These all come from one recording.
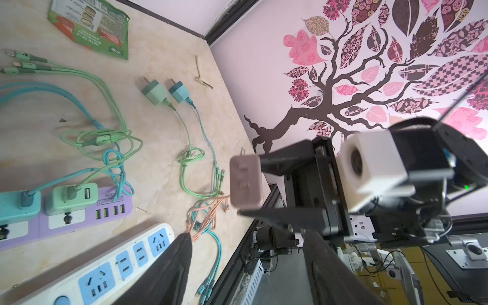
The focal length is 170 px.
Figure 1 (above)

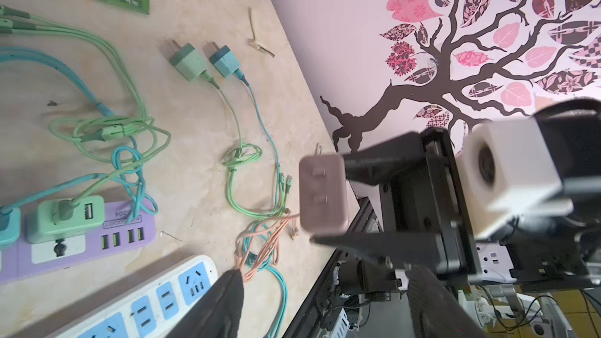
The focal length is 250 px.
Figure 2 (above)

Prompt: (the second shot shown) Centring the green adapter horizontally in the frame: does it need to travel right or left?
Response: right

